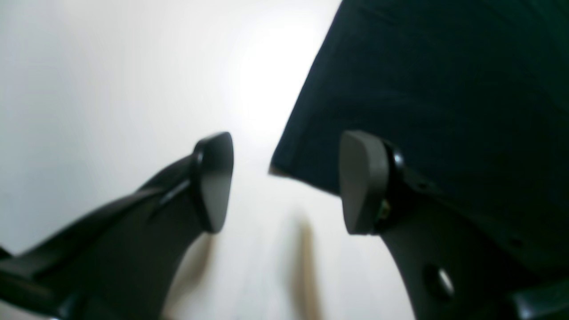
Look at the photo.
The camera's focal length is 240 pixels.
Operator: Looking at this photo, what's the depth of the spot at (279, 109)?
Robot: 0.199 m
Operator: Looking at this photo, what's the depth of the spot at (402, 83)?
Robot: 0.227 m
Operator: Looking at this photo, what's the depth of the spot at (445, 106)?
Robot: 0.226 m
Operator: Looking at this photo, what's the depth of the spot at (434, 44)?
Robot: 0.238 m
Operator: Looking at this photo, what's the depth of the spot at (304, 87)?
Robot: 0.205 m
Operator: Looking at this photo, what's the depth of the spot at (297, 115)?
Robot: 0.199 m
